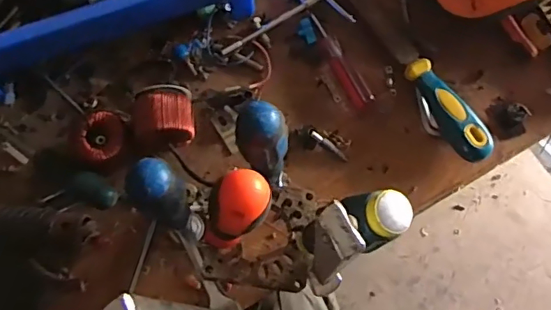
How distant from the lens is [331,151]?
1.523 ft

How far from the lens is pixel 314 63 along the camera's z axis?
493 mm

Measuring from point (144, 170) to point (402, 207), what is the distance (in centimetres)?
13.8

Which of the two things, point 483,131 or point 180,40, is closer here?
point 483,131

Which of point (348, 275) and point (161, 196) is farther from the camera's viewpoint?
point (348, 275)

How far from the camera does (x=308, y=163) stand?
46.3 centimetres

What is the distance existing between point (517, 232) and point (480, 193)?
117mm

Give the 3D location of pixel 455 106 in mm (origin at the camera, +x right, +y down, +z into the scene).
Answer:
(162, -44, 438)

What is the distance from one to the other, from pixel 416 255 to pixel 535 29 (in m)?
0.732

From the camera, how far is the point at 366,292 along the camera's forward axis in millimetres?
1098

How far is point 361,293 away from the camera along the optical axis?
1098 millimetres

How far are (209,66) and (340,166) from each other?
165 mm

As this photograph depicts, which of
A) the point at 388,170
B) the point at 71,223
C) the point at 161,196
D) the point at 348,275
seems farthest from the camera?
the point at 348,275

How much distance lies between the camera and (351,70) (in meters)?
0.472

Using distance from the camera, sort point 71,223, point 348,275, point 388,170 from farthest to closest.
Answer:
point 348,275
point 388,170
point 71,223

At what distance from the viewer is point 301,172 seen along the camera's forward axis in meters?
0.460

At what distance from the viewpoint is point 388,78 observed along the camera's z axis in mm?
484

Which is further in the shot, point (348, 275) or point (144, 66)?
point (348, 275)

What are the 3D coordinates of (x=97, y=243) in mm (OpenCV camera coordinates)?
(-156, 77, 448)

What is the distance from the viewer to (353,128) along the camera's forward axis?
474 millimetres

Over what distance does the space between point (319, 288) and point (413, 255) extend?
2.592 ft

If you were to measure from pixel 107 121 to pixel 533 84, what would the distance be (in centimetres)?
40.5

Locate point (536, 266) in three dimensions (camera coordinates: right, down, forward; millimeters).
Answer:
(586, 249, 1096)
